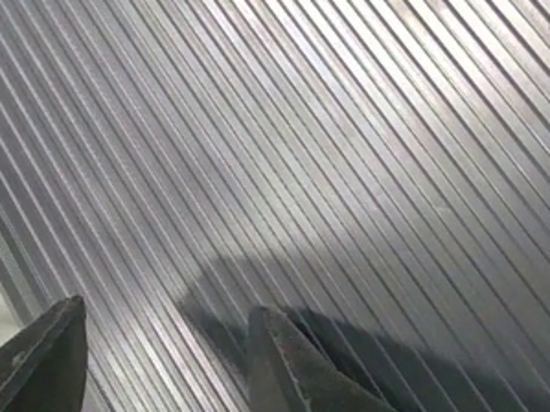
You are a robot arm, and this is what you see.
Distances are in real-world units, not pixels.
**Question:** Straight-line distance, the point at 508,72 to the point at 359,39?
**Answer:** approximately 2.6 centimetres

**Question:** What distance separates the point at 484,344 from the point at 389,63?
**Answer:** approximately 4.9 centimetres

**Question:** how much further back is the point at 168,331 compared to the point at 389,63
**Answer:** approximately 2.4 centimetres

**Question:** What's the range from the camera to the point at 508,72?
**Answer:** approximately 12.8 centimetres

